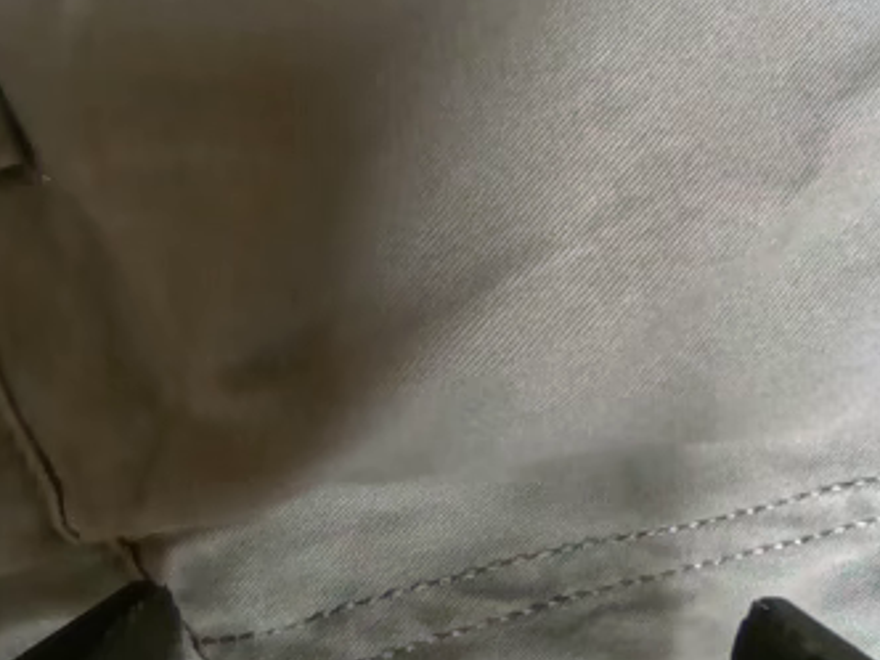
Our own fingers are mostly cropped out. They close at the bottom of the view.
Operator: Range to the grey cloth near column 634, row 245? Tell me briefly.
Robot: About 10.2 cm from the camera.
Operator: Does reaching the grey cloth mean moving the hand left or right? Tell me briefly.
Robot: Right, no doubt.
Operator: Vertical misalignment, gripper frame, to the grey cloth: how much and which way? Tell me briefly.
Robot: Roughly 3.6 cm up.
